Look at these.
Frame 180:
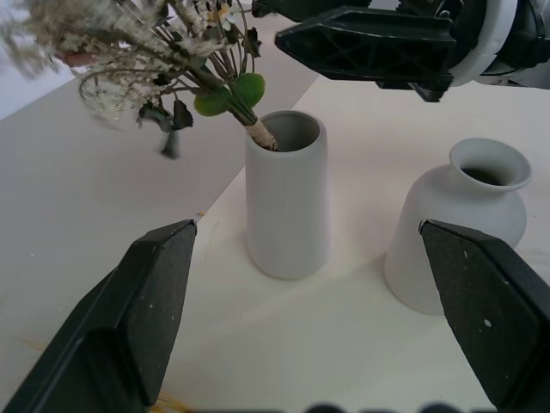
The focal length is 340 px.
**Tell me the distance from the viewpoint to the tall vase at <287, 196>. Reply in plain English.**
Seen from the camera, the tall vase at <287, 196> lies at a depth of 23.5 cm.

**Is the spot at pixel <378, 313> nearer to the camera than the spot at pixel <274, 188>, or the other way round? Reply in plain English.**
Of the two, the spot at pixel <274, 188> and the spot at pixel <378, 313>, the one nearest the camera is the spot at pixel <274, 188>.

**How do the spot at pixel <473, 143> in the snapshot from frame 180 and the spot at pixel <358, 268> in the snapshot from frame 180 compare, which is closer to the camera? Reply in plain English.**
Of the spot at pixel <473, 143> in the snapshot from frame 180 and the spot at pixel <358, 268> in the snapshot from frame 180, the camera is closer to the spot at pixel <473, 143> in the snapshot from frame 180.

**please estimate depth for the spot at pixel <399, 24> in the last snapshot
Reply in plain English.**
From the look of it, the spot at pixel <399, 24> in the last snapshot is 12.3 cm from the camera.

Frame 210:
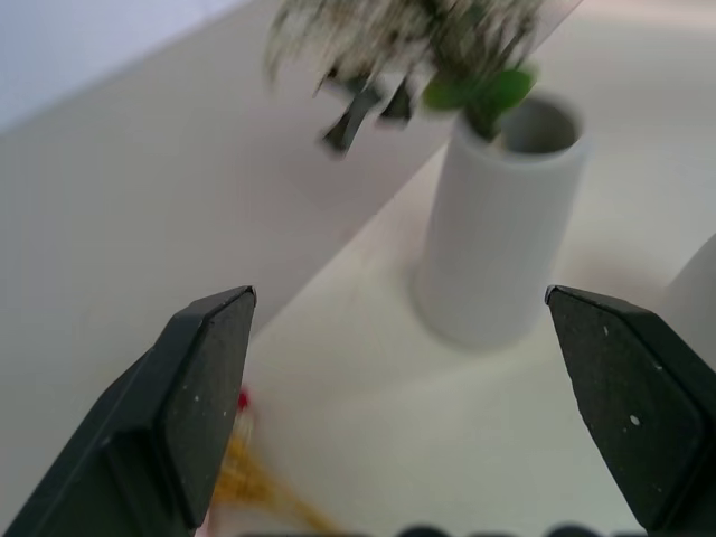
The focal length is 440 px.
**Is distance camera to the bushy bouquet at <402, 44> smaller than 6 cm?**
no

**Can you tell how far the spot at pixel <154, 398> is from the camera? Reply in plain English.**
The range from the camera to the spot at pixel <154, 398> is 5.9 cm.

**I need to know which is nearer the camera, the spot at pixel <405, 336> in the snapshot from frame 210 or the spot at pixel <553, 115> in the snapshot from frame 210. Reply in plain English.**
Out of the spot at pixel <405, 336> in the snapshot from frame 210 and the spot at pixel <553, 115> in the snapshot from frame 210, closest to the camera is the spot at pixel <553, 115> in the snapshot from frame 210.

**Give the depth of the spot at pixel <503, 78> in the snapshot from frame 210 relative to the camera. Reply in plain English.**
The distance from the camera to the spot at pixel <503, 78> in the snapshot from frame 210 is 16.2 cm.

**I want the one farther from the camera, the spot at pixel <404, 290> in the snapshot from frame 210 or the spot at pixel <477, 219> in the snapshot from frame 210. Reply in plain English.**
Comparing the spot at pixel <477, 219> in the snapshot from frame 210 and the spot at pixel <404, 290> in the snapshot from frame 210, the more distant object is the spot at pixel <404, 290> in the snapshot from frame 210.

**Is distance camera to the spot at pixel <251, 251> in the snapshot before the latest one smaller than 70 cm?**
yes

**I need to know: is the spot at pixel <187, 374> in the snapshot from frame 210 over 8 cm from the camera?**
no

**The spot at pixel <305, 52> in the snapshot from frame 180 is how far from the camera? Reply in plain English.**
The spot at pixel <305, 52> in the snapshot from frame 180 appears at a camera distance of 13.0 cm.

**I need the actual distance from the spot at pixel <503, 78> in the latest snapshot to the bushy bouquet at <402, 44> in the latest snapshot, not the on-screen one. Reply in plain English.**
The segment joining the spot at pixel <503, 78> in the latest snapshot and the bushy bouquet at <402, 44> in the latest snapshot has a length of 4.8 cm.

